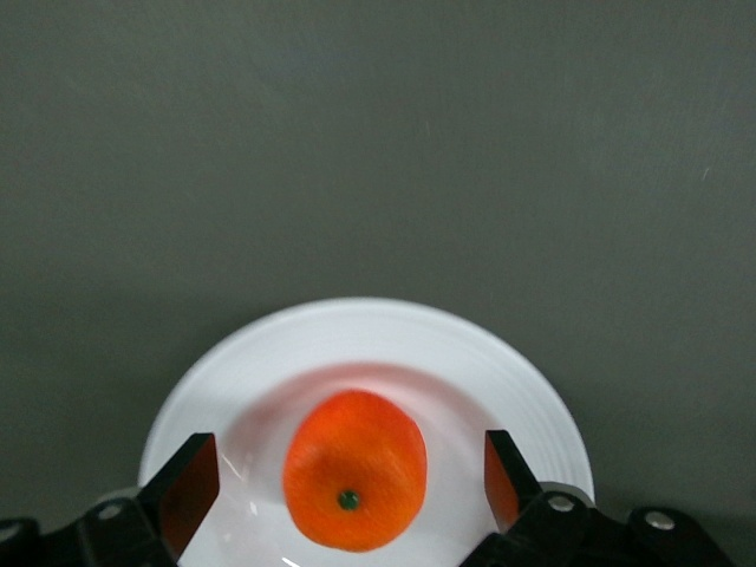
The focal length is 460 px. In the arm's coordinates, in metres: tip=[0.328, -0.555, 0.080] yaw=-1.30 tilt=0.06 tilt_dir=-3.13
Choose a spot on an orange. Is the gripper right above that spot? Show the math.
Orange: pixel (356, 466)
Going straight down, the gripper lands at: (360, 410)
Error right in the image ≈ -0.001 m
Error up in the image ≈ -0.015 m
Image right, in the arm's axes = (cos(yaw), sin(yaw)) = (cos(-1.30), sin(-1.30)) = (0.267, -0.964)
Image up, in the arm's axes = (-sin(yaw), cos(yaw)) = (0.964, 0.267)
Move = error right · image right + error up · image up = -0.001 · (0.267, -0.964) + (-0.015) · (0.964, 0.267) = (-0.015, -0.003) m
New position = tip + move = (0.328, -0.555) + (-0.015, -0.003) = (0.313, -0.558) m
Distance to move = √((-0.015)² + (-0.003)²) = 0.015 m
Lined up (within 0.02 m)? 0.015 < 0.02, so yes
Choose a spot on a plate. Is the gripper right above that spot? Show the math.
Plate: pixel (453, 375)
Going straight down, the gripper lands at: (360, 410)
Error right in the image ≈ 0.044 m
Error up in the image ≈ 0.010 m
Image right, in the arm's axes = (cos(yaw), sin(yaw)) = (cos(-1.30), sin(-1.30)) = (0.267, -0.964)
Image up, in the arm's axes = (-sin(yaw), cos(yaw)) = (0.964, 0.267)
Move = error right · image right + error up · image up = 0.044 · (0.267, -0.964) + 0.010 · (0.964, 0.267) = (0.021, -0.040) m
New position = tip + move = (0.328, -0.555) + (0.021, -0.040) = (0.349, -0.595) m
Distance to move = √(0.021² + (-0.040)²) = 0.045 m
Lined up (within 0.02 m)? 0.045 ≥ 0.02, so no
